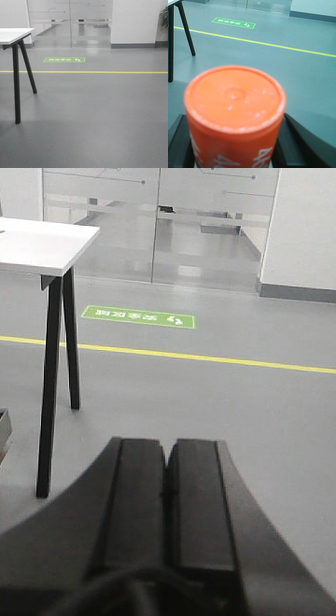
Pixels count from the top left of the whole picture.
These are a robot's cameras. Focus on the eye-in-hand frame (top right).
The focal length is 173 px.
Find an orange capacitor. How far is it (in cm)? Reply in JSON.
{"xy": [234, 105], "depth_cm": 8.2}
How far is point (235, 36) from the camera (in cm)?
255.9
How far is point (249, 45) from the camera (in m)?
2.351
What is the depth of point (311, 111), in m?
1.439
